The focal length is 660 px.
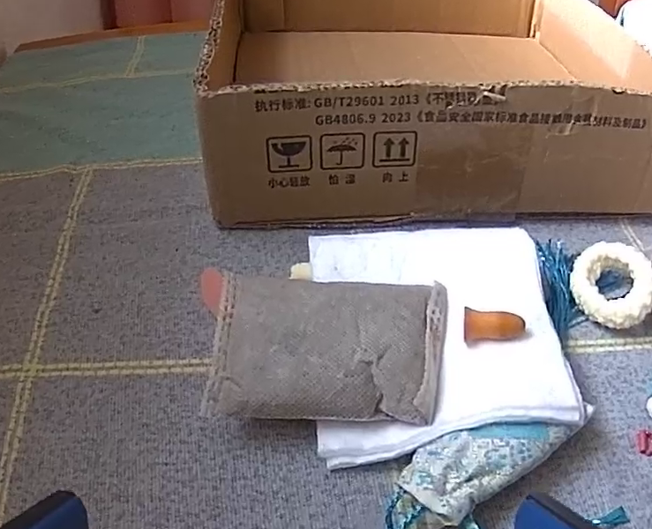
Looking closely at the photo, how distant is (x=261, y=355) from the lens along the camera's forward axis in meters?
0.230

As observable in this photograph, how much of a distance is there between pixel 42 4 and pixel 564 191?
562mm

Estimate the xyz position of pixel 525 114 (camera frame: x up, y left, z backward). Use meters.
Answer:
(0.071, -0.091, -0.289)

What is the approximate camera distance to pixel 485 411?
213 mm

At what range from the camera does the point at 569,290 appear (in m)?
0.294

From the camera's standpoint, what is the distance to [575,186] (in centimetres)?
31.9

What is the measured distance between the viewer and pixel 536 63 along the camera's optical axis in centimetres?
46.3

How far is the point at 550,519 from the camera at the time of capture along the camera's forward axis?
0.385 feet

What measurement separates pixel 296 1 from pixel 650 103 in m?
0.290

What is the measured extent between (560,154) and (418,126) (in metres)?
0.074

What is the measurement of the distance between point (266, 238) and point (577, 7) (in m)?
0.293

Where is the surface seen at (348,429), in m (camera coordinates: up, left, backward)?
(-0.058, -0.008, -0.226)

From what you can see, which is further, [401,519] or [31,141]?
[31,141]

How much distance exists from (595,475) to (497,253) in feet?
0.331

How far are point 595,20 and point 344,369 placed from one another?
32.1 cm

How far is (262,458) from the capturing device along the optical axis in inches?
8.92

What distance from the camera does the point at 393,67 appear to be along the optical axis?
439 millimetres

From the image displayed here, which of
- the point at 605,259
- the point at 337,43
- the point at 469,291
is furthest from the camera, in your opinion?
the point at 337,43

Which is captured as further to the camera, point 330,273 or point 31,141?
point 31,141

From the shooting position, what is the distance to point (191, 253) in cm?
31.1

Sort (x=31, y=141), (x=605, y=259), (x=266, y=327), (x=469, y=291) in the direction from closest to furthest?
(x=266, y=327), (x=469, y=291), (x=605, y=259), (x=31, y=141)

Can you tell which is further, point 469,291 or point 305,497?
point 469,291

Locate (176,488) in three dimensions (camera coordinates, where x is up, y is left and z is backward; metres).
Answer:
(-0.078, 0.052, -0.216)
